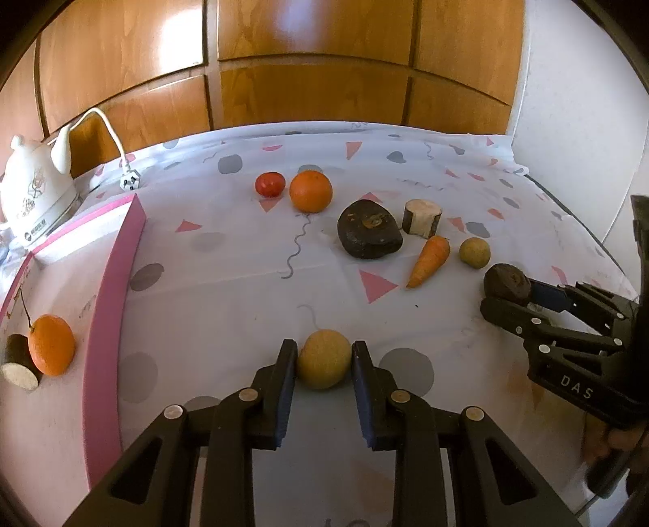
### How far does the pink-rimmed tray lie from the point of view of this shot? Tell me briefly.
113 mm, roughly.

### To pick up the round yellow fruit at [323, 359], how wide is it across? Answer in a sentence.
That'd be about 23 mm.

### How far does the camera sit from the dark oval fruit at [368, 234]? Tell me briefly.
166 mm, roughly.

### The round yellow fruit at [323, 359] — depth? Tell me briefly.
Somewhere near 102 mm.

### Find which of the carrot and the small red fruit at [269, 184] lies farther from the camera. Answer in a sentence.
It's the small red fruit.

